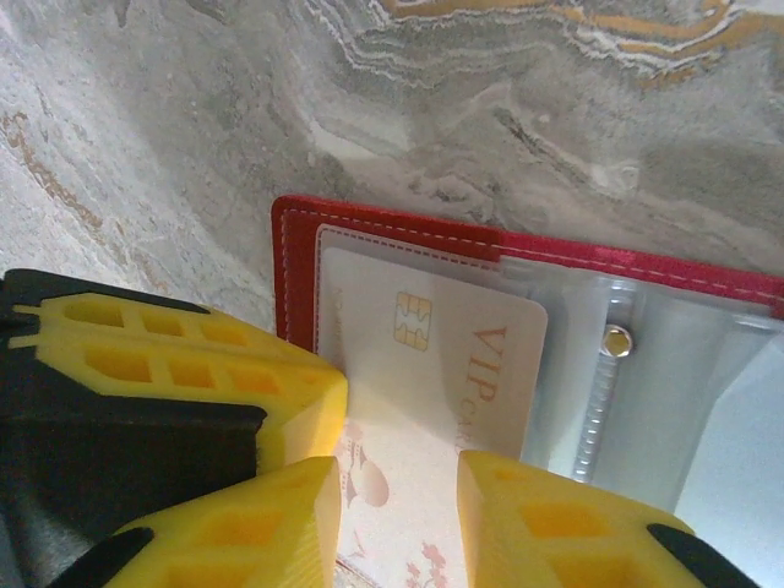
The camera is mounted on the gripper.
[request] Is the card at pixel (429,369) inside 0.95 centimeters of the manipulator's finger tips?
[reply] Nope
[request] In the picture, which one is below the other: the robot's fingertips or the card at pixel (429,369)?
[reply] The robot's fingertips
